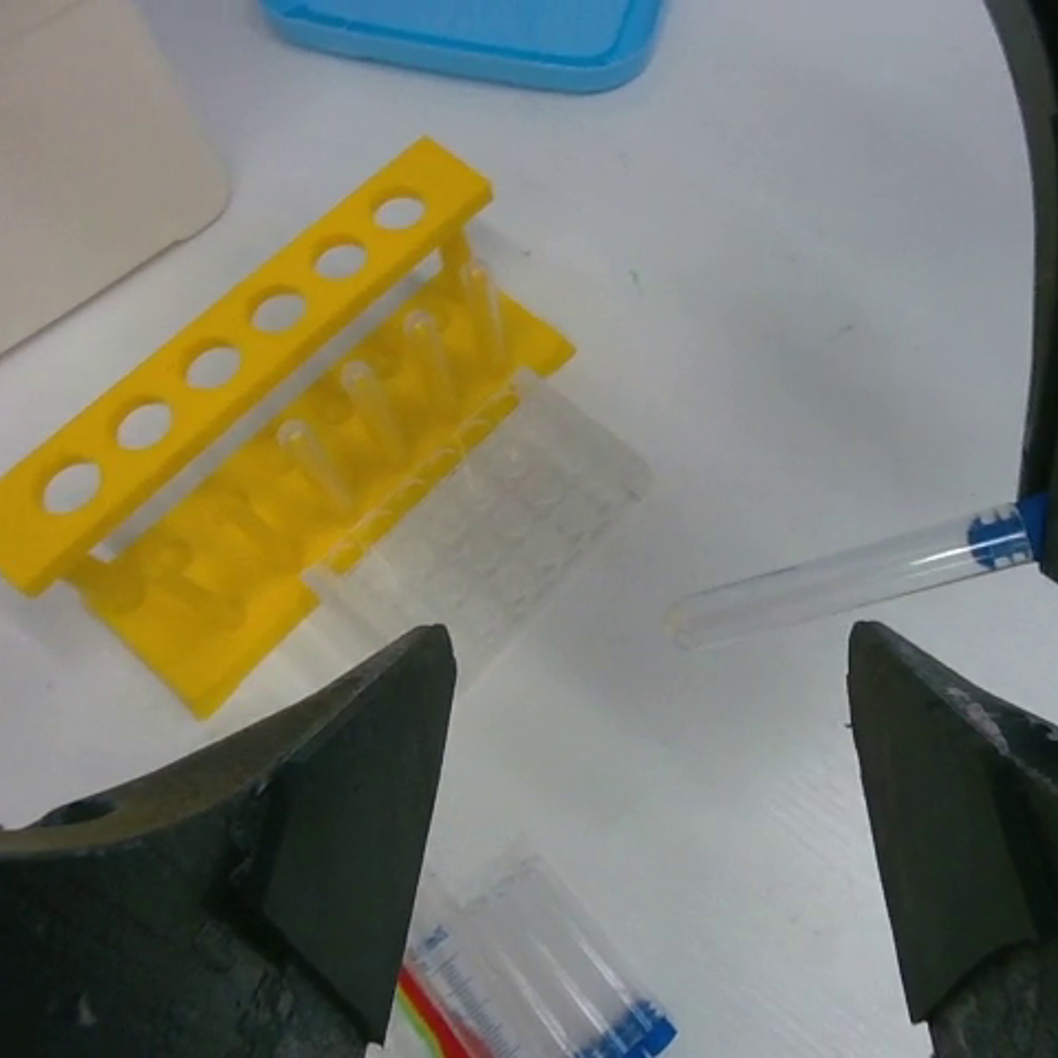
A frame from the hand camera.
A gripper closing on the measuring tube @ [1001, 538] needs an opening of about 1.1 centimeters.
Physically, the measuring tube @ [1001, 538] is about 7.7 centimeters in length.
